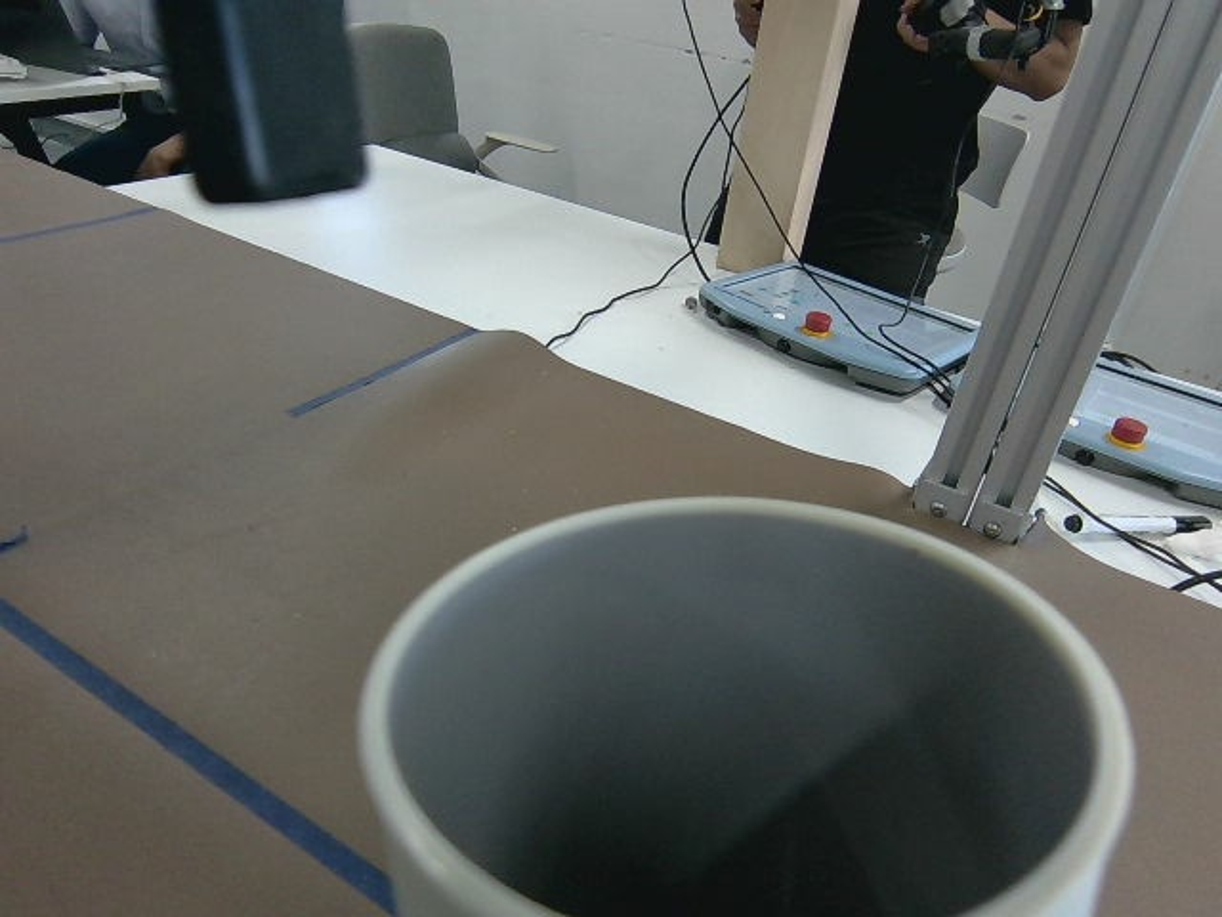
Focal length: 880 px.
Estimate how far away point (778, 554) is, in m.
0.12
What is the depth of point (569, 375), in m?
0.68
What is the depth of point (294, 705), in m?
0.38
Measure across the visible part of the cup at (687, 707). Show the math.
Actual span ≈ 8.5 cm
Edge pixels: (361, 707), (1121, 707)
Span in pixels = 1121 − 361 = 760 px
